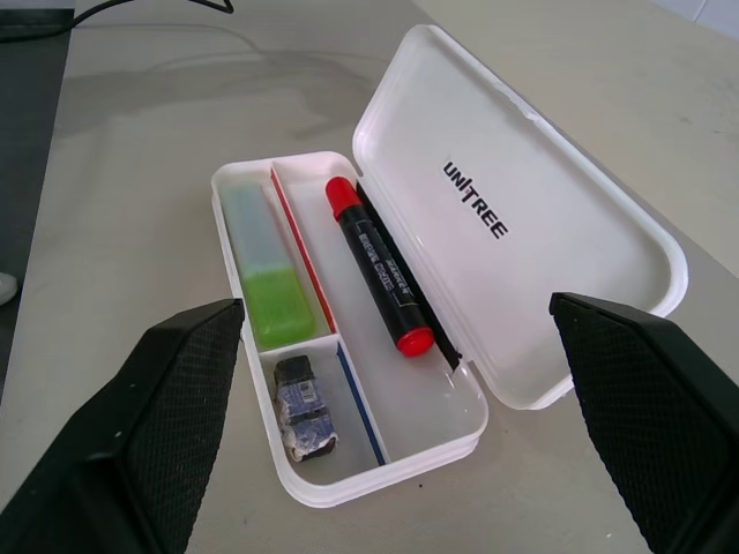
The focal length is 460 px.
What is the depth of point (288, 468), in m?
0.166
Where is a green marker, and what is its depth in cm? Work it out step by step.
Position in the image: (281, 314)
Edges: (238, 270), (288, 256)
Size in the image = sqrt((288 - 238)^2 + (270 - 256)^2) = 52 px
Real size: about 2.6 cm
Depth = focal length * real size / size in the image = 460 * 2.6 / 52 = 23.0 cm
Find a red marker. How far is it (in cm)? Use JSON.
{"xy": [411, 334], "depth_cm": 20.8}
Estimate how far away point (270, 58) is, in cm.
43.0
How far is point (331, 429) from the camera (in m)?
0.177
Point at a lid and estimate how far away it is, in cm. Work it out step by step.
Position in the image: (501, 218)
Edges: (423, 288), (568, 143)
Size in the image = sqrt((568 - 423)^2 + (288 - 143)^2) = 205 px
Real size: about 9.5 cm
Depth = focal length * real size / size in the image = 460 * 9.5 / 205 = 21.3 cm
